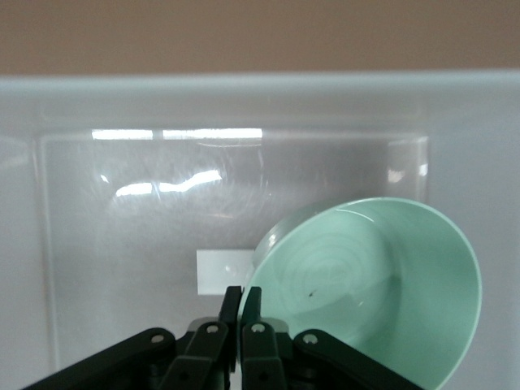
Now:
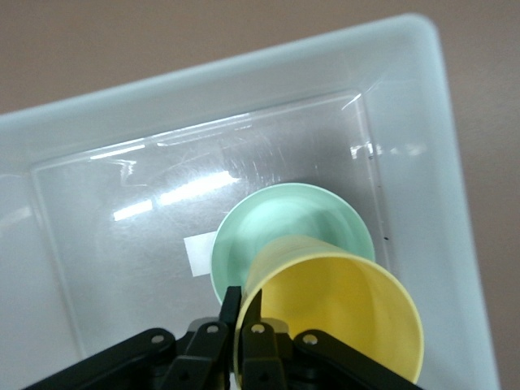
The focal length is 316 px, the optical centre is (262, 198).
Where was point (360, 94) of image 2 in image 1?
[426, 134]
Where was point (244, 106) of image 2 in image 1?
[299, 121]
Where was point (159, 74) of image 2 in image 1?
[209, 62]
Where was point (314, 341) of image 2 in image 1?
on the gripper
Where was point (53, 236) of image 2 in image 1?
[49, 216]
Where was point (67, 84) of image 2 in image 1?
[101, 50]
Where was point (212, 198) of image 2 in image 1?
[238, 213]
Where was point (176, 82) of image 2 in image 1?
[247, 85]
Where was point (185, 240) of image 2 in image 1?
[198, 253]
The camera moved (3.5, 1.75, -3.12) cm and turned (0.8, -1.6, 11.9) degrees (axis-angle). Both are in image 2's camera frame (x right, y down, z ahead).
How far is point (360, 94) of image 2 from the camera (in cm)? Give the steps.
Same point in image 1: (426, 134)
Lens distortion: small
With the camera's turn undone = (426, 134) rotated by (-0.8, 1.6, -11.9) degrees = (420, 104)
Parallax in x = 420 − 360 = 60 px
Pixels from centre = 420 − 262 = 158 px
Depth = (focal length × move right − pixels from centre × move ahead) ÷ parallax = (316 × 3.5 − 158 × (-3.12)) ÷ 60 = (1106 − (-492.96)) ÷ 60 = 1598.96 ÷ 60 = 26.6 cm
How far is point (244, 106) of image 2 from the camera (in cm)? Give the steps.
Same point in image 1: (299, 121)
Lens distortion: small
With the camera's turn undone = (299, 121) rotated by (-0.8, 1.6, -11.9) degrees = (292, 119)
Parallax in x = 292 − 244 = 48 px
Pixels from centre = 292 − 262 = 30 px
Depth = (focal length × move right − pixels from centre × move ahead) ÷ parallax = (316 × 3.5 − 30 × (-3.12)) ÷ 48 = (1106 − (-93.6)) ÷ 48 = 1199.6 ÷ 48 = 25.0 cm
